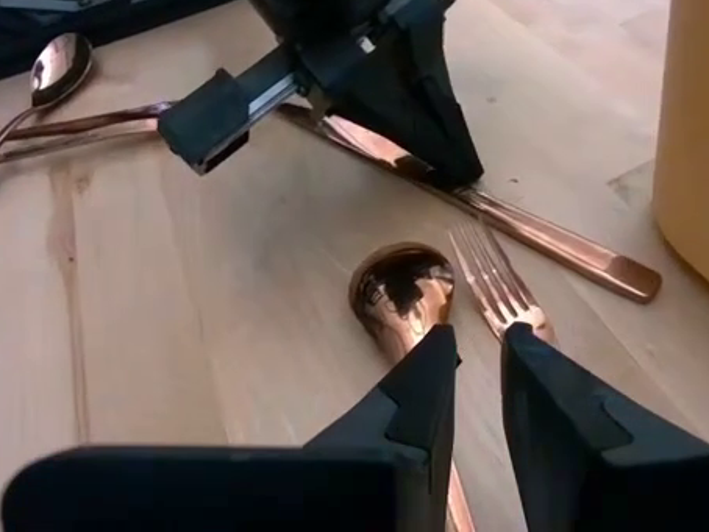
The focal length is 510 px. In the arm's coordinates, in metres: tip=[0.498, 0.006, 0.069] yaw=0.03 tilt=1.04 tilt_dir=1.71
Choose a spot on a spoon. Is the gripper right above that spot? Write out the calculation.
Spoon: pixel (402, 284)
Spot straight below the gripper: (503, 448)
Offset right in the image ~ -0.035 m
Offset up in the image ~ 0.065 m
Image right, in the arm's axes = (cos(yaw), sin(yaw)) = (cos(0.03), sin(0.03)) = (1.000, 0.030)
Image up, in the arm's axes = (-sin(yaw), cos(yaw)) = (-0.030, 1.000)
Move = offset right * image right + offset up * image up = -0.035 * (1.000, 0.030) + 0.065 * (-0.030, 1.000) = (-0.037, 0.064) m
Target = tip + move = (0.498, 0.006) + (-0.037, 0.064) = (0.461, 0.070) m
Length of the move = sqrt((-0.037)**2 + 0.064**2) = 0.074 m
Lined up (within 0.02 m)? 0.074 >= 0.02, so no
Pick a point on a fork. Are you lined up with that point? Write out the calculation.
Fork: pixel (506, 300)
Spot straight below the gripper: (503, 448)
Offset right in the image ~ 0.006 m
Offset up in the image ~ 0.057 m
Image right, in the arm's axes = (cos(yaw), sin(yaw)) = (cos(0.03), sin(0.03)) = (1.000, 0.030)
Image up, in the arm's axes = (-sin(yaw), cos(yaw)) = (-0.030, 1.000)
Move = offset right * image right + offset up * image up = 0.006 * (1.000, 0.030) + 0.057 * (-0.030, 1.000) = (0.004, 0.057) m
Target = tip + move = (0.498, 0.006) + (0.004, 0.057) = (0.502, 0.063) m
Length of the move = sqrt(0.004**2 + 0.057**2) = 0.057 m
Lined up (within 0.02 m)? 0.057 >= 0.02, so no
